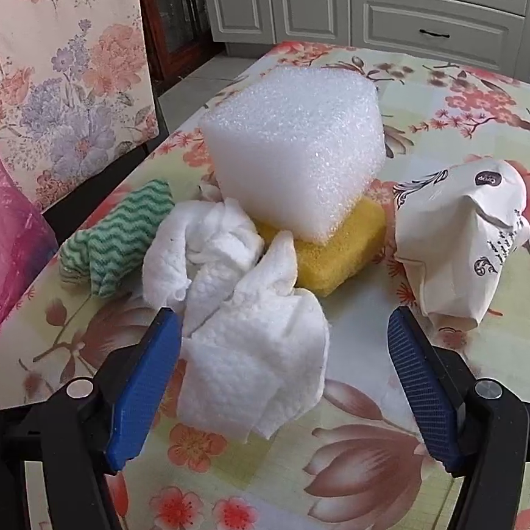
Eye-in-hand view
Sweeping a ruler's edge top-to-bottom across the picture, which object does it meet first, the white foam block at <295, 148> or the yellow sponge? the white foam block
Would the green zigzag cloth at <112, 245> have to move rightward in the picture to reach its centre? yes
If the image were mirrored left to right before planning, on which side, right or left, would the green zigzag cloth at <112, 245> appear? right
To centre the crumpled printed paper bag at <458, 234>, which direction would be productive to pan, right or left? right
